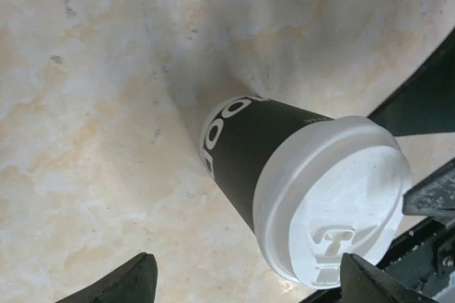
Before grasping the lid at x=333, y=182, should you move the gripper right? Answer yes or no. yes
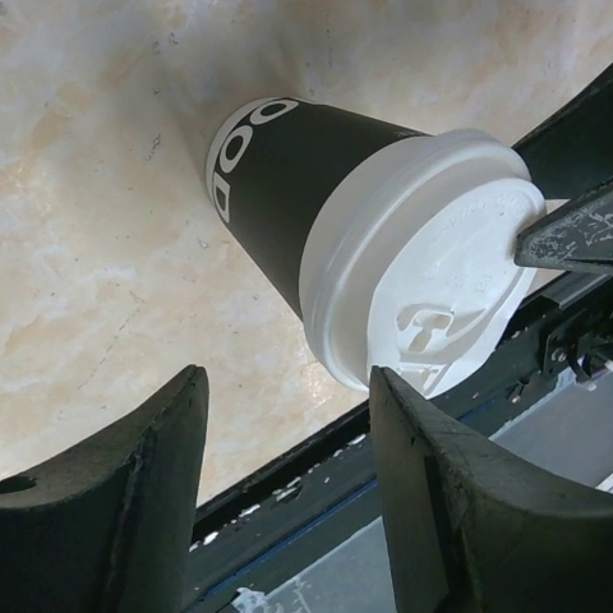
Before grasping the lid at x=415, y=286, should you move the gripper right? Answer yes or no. yes
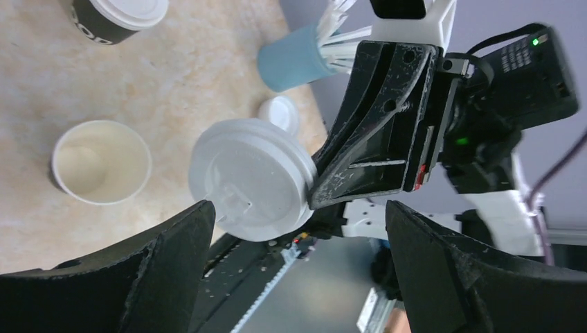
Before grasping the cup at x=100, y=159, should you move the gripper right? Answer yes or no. no
